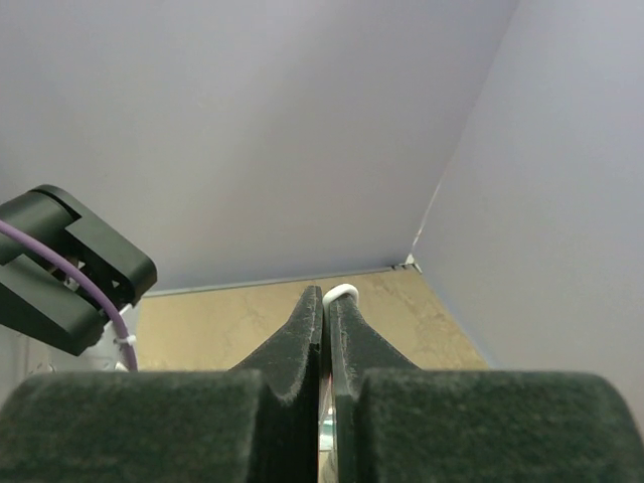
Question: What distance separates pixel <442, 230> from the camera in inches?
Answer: 38.1

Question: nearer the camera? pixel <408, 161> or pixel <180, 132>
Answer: pixel <180, 132>

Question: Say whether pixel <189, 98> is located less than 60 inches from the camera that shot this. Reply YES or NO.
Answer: YES

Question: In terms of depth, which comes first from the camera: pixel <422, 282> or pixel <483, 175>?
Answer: pixel <483, 175>

